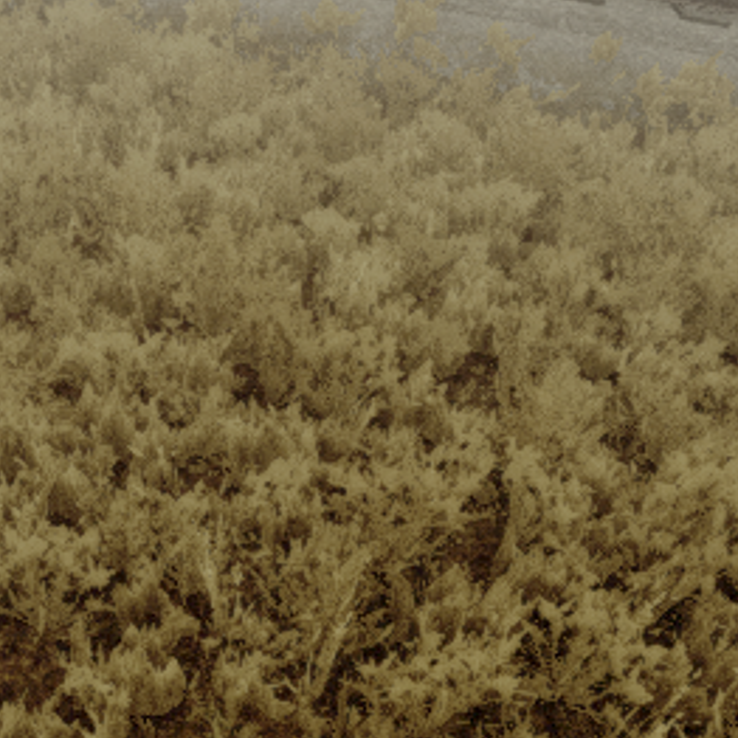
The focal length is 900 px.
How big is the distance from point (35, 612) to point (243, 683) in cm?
95

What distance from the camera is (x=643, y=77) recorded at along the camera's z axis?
9110mm

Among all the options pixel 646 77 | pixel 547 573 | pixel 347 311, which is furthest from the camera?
pixel 646 77

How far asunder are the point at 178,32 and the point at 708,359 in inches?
227

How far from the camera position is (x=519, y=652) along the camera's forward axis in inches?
161

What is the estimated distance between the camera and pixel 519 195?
6752mm

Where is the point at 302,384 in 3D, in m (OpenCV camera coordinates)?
(-0.36, 0.10, 4.76)

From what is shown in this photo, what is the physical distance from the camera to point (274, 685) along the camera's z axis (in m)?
3.47

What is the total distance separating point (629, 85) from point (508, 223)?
10.5ft

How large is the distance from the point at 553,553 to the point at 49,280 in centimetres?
316

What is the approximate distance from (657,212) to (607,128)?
1.44 m

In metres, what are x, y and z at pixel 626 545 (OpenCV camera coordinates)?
(1.28, 0.90, 4.57)

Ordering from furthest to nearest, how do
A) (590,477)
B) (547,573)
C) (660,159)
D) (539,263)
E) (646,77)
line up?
1. (646,77)
2. (660,159)
3. (539,263)
4. (590,477)
5. (547,573)

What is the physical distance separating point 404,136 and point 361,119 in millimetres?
747

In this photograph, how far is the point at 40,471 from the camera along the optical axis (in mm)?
4045

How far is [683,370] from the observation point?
5.76 metres

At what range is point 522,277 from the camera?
6323 millimetres

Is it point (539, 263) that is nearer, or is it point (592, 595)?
point (592, 595)

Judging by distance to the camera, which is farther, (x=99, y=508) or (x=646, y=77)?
(x=646, y=77)

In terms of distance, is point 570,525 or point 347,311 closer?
point 570,525

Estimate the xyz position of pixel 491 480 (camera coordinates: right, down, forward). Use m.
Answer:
(0.66, 0.64, 4.99)

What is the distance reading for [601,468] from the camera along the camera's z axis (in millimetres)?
4820

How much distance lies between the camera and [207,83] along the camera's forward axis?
23.3 feet
